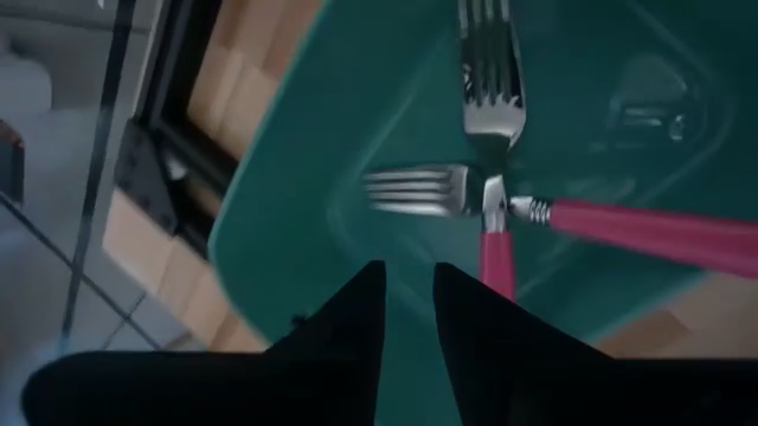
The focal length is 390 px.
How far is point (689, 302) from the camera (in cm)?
17.6
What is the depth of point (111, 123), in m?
1.550
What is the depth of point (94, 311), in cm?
220.0
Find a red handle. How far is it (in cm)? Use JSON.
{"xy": [708, 243], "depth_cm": 11.4}
